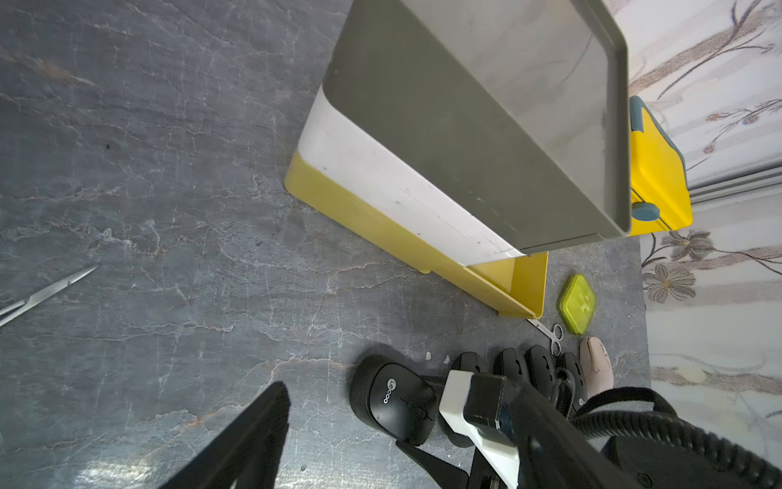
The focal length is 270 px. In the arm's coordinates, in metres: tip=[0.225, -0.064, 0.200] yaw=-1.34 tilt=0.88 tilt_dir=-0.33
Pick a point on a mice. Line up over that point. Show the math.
Mice: pixel (395, 403)
Going straight down, the gripper lands at: (285, 346)
Gap right in the image ≈ 0.098 m
Gap up in the image ≈ -0.051 m
Image right, in the arm's axes = (cos(yaw), sin(yaw)) = (cos(-1.34), sin(-1.34)) = (0.229, -0.973)
Image up, in the arm's axes = (-sin(yaw), cos(yaw)) = (0.973, 0.229)
Move = gap right × image right + gap up × image up = 0.098 × (0.229, -0.973) + (-0.051) × (0.973, 0.229) = (-0.027, -0.107) m
Goal = tip + move = (0.225, -0.064) + (-0.027, -0.107) = (0.198, -0.171) m
Length of the move = √((-0.027)² + (-0.107)²) = 0.110 m
Lined up already (within 0.02 m)? 0.110 ≥ 0.02, so no
